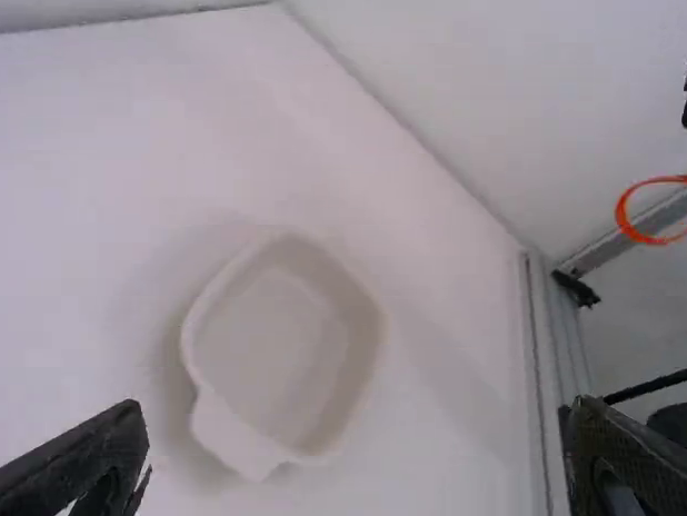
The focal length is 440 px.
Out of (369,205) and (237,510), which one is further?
(369,205)

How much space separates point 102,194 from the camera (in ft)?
1.11

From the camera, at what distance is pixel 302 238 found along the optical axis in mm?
395

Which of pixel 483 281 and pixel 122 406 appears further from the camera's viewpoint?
pixel 483 281

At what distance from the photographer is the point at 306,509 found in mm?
295

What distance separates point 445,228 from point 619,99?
381 millimetres

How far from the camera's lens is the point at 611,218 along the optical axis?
2.727ft

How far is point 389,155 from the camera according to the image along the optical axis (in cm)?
73.7

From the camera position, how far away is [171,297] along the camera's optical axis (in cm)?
32.4

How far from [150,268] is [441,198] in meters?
0.57

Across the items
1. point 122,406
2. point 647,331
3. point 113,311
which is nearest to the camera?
point 122,406

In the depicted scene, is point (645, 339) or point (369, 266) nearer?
point (369, 266)

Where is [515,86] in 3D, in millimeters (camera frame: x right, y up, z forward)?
(309, 309, 773)

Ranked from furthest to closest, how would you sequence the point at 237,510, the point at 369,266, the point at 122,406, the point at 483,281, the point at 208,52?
the point at 483,281 → the point at 208,52 → the point at 369,266 → the point at 237,510 → the point at 122,406

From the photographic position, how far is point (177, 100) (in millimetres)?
462

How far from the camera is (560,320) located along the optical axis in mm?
705

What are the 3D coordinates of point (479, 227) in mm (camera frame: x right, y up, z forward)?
(259, 58, 820)

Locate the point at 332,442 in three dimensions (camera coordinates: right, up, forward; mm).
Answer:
(-7, -126, 295)

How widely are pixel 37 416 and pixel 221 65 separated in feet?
1.53

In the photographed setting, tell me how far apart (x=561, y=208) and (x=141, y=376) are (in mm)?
825

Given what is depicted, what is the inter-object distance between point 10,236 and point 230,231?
0.16 m

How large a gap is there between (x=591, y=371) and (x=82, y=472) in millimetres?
746

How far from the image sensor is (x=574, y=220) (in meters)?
0.86
